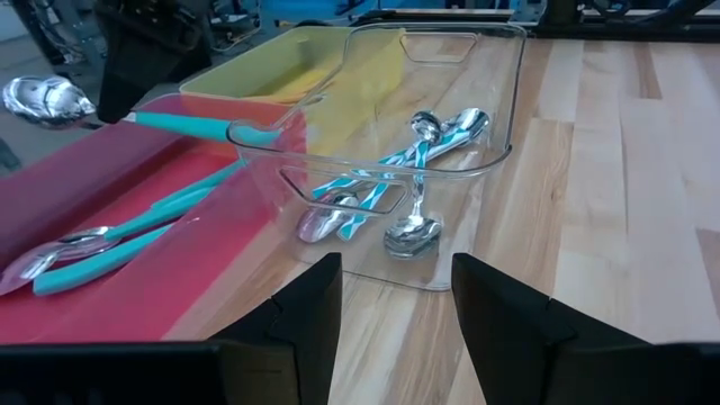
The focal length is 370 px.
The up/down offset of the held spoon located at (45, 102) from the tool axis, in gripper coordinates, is 3.7 cm up.
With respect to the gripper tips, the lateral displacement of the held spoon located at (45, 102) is 23.0 cm left.
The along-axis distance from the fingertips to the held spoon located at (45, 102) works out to 16.1 cm.
